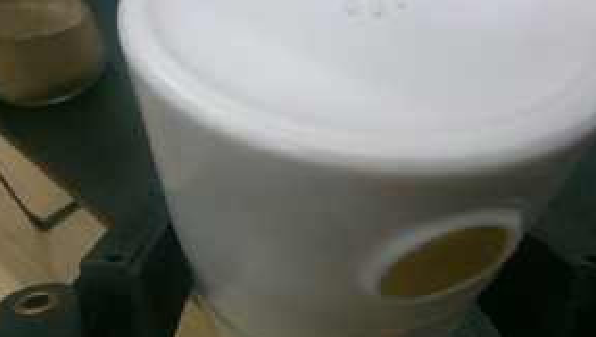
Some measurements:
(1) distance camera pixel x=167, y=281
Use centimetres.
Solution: 8.0 cm.
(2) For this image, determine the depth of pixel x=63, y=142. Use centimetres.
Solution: 21.0 cm.
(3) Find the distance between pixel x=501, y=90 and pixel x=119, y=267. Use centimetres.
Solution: 5.7 cm.
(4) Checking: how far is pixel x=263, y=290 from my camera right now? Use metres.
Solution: 0.063 m.
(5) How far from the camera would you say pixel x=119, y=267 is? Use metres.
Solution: 0.068 m.
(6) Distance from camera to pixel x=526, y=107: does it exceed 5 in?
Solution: No.
